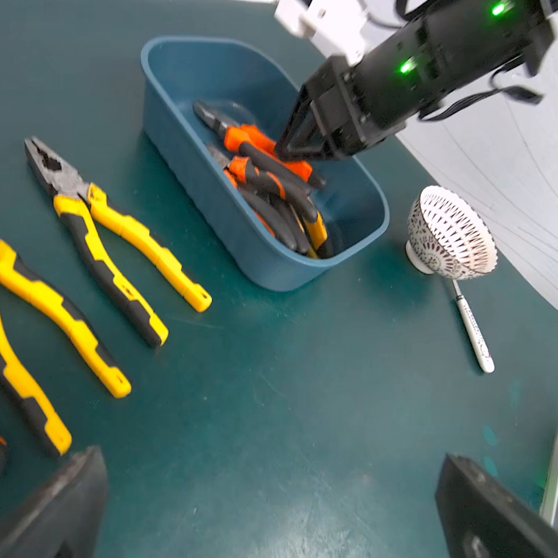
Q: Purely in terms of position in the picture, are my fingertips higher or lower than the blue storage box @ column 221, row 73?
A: The fingertips are lower in the picture.
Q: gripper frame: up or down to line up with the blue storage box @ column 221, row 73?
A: For pointing at the blue storage box @ column 221, row 73, the required vertical shift in the gripper frame is up.
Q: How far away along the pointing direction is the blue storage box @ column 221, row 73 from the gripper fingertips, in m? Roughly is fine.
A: Approx. 0.36 m.
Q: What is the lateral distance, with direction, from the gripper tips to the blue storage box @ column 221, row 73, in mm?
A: For the blue storage box @ column 221, row 73: 54 mm to the left.
